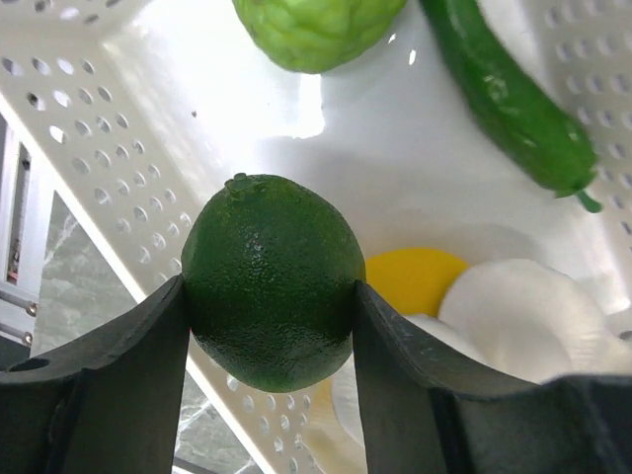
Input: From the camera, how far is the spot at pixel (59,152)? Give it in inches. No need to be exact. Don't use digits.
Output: Six inches.
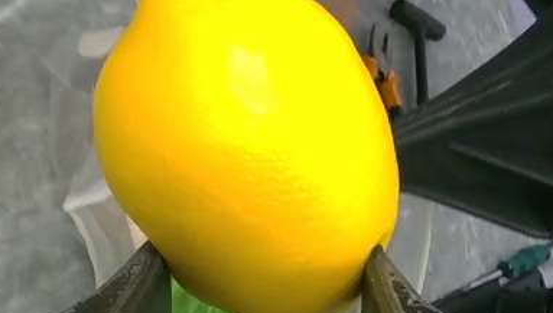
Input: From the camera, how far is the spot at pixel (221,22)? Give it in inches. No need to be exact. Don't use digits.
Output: Five inches.
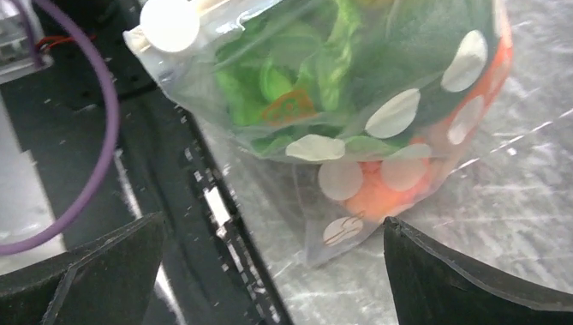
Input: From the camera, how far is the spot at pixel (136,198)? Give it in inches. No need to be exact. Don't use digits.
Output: Eleven inches.
